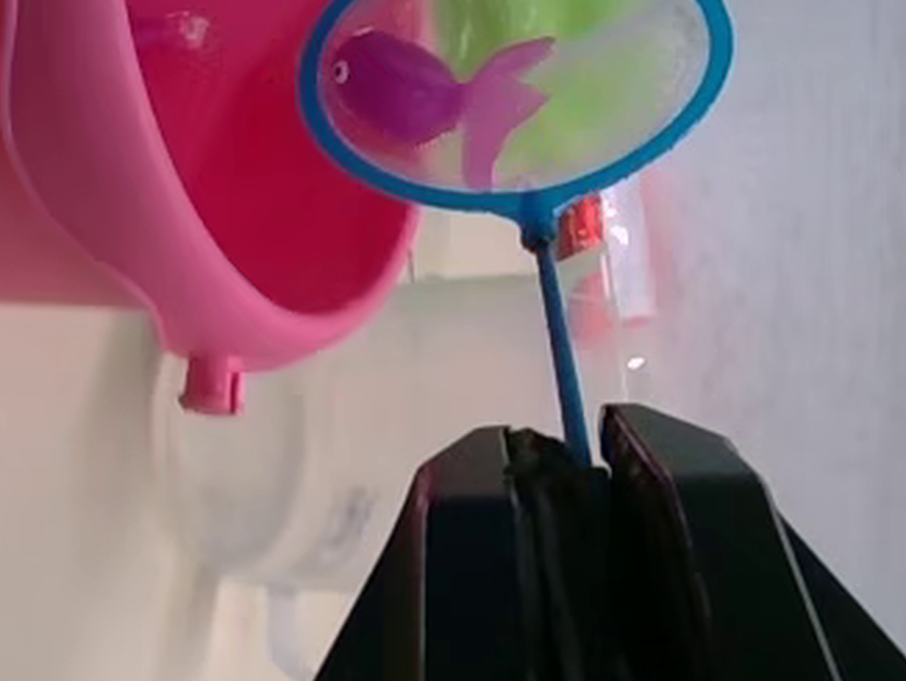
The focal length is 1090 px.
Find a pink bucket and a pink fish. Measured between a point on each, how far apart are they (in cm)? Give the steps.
Pink bucket: pixel (9, 170), depth ≈ 14.5 cm
Pink fish: pixel (393, 81), depth ≈ 17.3 cm
Gap in the image plane ≈ 5.3 cm
Depth gap = 17.3 - 14.5 = 2.8 cm
Straight-line distance = √(gap in the image plane² + depth gap²) = √(5.3² + 2.8²) = 6.0 cm
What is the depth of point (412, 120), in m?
0.173
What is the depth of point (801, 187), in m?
0.674
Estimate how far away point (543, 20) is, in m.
0.185
